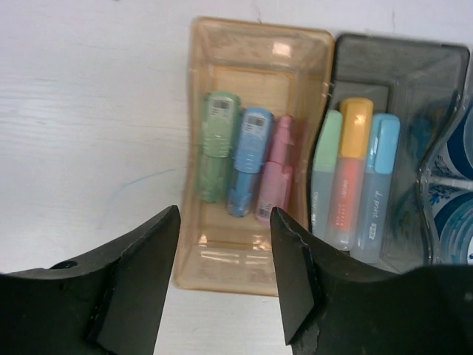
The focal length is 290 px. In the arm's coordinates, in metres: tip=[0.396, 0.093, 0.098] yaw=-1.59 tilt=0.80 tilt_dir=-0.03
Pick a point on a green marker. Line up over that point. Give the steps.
Green marker: pixel (222, 106)
Where the gripper would land: (227, 194)
Gap right in the picture ~ -0.003 m
Gap up in the picture ~ 0.066 m
Picture right, in the arm's axes = (cos(yaw), sin(yaw)) = (cos(-1.59), sin(-1.59)) = (-0.019, -1.000)
Picture up, in the arm's axes = (-sin(yaw), cos(yaw)) = (1.000, -0.019)
Move = gap right * picture right + gap up * picture up = -0.003 * (-0.019, -1.000) + 0.066 * (1.000, -0.019) = (0.066, 0.002) m
Goal = tip + move = (0.396, 0.093) + (0.066, 0.002) = (0.462, 0.095) m
Length of the move = sqrt(0.066**2 + 0.002**2) = 0.066 m
Lined up before moving (within 0.02 m)? 0.066 >= 0.02, so no
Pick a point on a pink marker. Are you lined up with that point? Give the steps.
Pink marker: pixel (275, 190)
Where the gripper would land: (227, 194)
Gap right in the picture ~ 0.036 m
Gap up in the picture ~ 0.005 m
Picture right, in the arm's axes = (cos(yaw), sin(yaw)) = (cos(-1.59), sin(-1.59)) = (-0.019, -1.000)
Picture up, in the arm's axes = (-sin(yaw), cos(yaw)) = (1.000, -0.019)
Move = gap right * picture right + gap up * picture up = 0.036 * (-0.019, -1.000) + 0.005 * (1.000, -0.019) = (0.004, -0.036) m
Goal = tip + move = (0.396, 0.093) + (0.004, -0.036) = (0.400, 0.057) m
Length of the move = sqrt(0.004**2 + (-0.036)**2) = 0.036 m
Lined up (within 0.02 m)? 0.036 >= 0.02, so no
